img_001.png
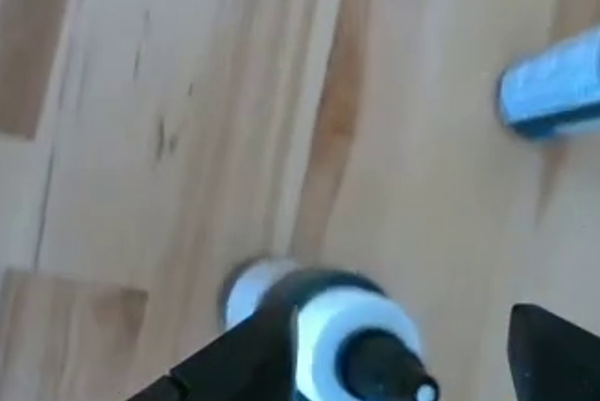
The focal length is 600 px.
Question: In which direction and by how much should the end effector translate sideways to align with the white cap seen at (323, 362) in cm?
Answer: The side-to-side move that centers the gripper on the white cap seen at (323, 362) is 1.8 cm left.

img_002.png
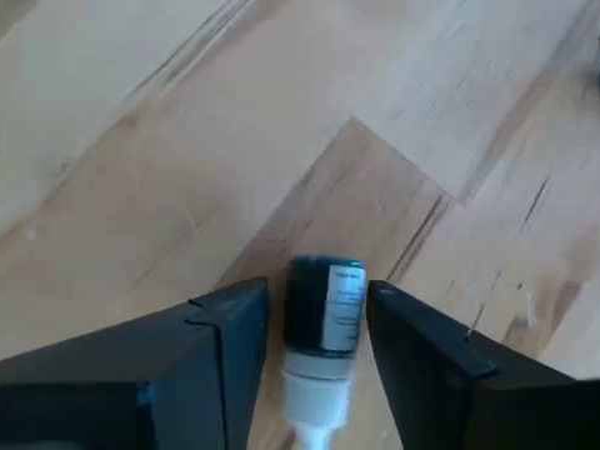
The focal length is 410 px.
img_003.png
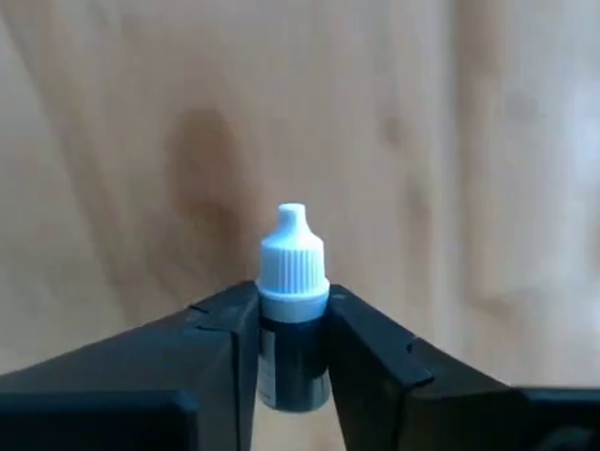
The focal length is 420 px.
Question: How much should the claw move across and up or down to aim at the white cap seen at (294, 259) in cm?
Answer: To face the white cap seen at (294, 259) head-on, the hand should translate 0.2 cm left and 1.9 cm up.

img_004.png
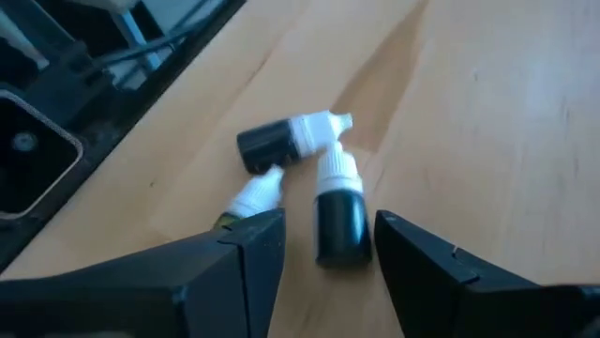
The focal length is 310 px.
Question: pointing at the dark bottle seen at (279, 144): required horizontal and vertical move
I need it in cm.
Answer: You point straight at the dark bottle seen at (279, 144) after moving 2.1 cm left and 2.2 cm up.

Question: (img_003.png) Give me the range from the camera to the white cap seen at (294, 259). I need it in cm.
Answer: Looking through the camera, the white cap seen at (294, 259) is about 8.9 cm away.

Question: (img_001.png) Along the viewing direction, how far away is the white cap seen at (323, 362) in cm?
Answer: The distance between the lens and the white cap seen at (323, 362) is 12.4 cm.

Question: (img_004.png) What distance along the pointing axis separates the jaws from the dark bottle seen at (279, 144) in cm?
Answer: The remaining forward travel before the fingers are even with the dark bottle seen at (279, 144) is 2.4 cm.

